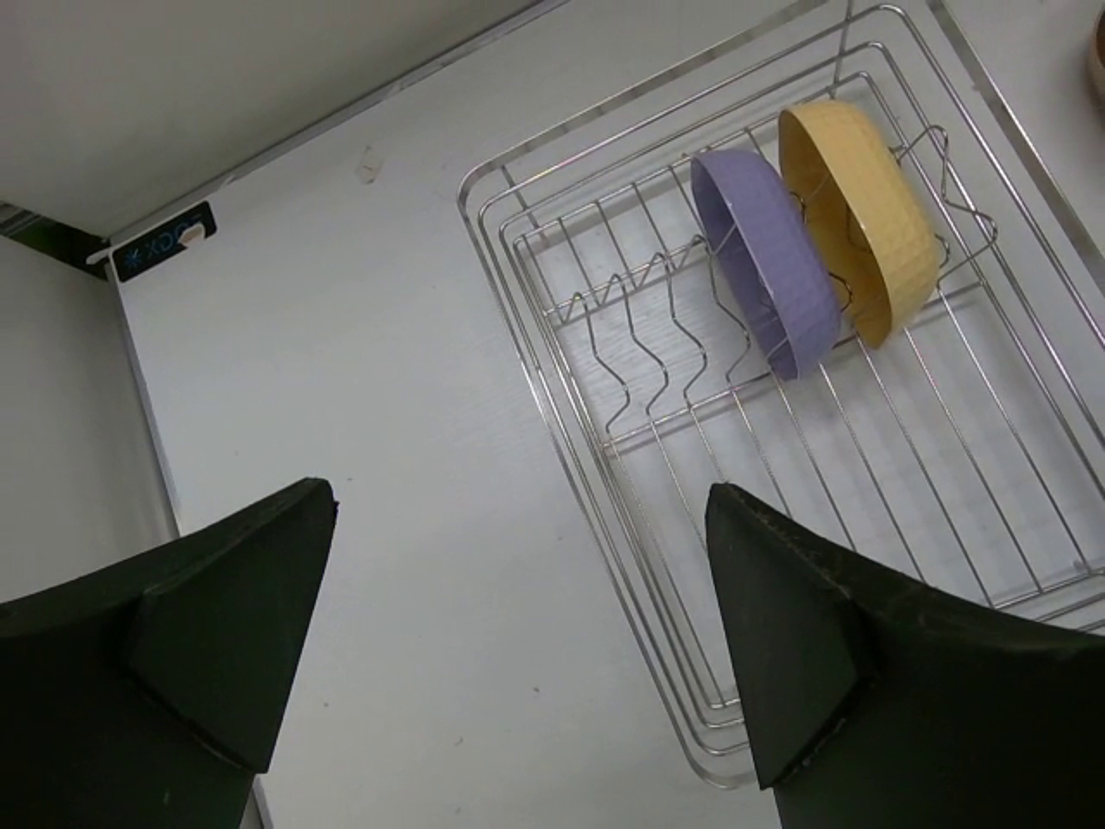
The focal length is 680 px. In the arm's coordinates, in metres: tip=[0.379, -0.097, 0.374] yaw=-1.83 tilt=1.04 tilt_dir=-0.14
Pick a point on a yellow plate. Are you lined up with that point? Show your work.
Yellow plate: at (864, 216)
Where the gripper would land if it went straight down: (630, 515)
Offset right in the picture ≈ 0.128 m
Offset up in the picture ≈ 0.145 m
Picture right, in the arm's axes = (cos(yaw), sin(yaw)) = (cos(-1.83), sin(-1.83)) = (-0.256, -0.967)
Picture up, in the arm's axes = (-sin(yaw), cos(yaw)) = (0.967, -0.256)
Move = offset right · picture right + offset up · picture up = 0.128 · (-0.256, -0.967) + 0.145 · (0.967, -0.256) = (0.107, -0.161) m
Goal = tip + move = (0.379, -0.097) + (0.107, -0.161) = (0.486, -0.258) m
Distance to move = √(0.107² + (-0.161)²) = 0.193 m
Lined up (within 0.02 m)? 0.193 ≥ 0.02, so no
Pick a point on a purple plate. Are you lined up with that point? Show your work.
Purple plate: at (769, 259)
Where the gripper would land if it went straight down: (630, 515)
Offset right in the picture ≈ 0.083 m
Offset up in the picture ≈ 0.127 m
Picture right, in the arm's axes = (cos(yaw), sin(yaw)) = (cos(-1.83), sin(-1.83)) = (-0.256, -0.967)
Picture up, in the arm's axes = (-sin(yaw), cos(yaw)) = (0.967, -0.256)
Move = offset right · picture right + offset up · picture up = 0.083 · (-0.256, -0.967) + 0.127 · (0.967, -0.256) = (0.102, -0.113) m
Goal = tip + move = (0.379, -0.097) + (0.102, -0.113) = (0.481, -0.210) m
Distance to move = √(0.102² + (-0.113)²) = 0.152 m
Lined up (within 0.02 m)? 0.152 ≥ 0.02, so no
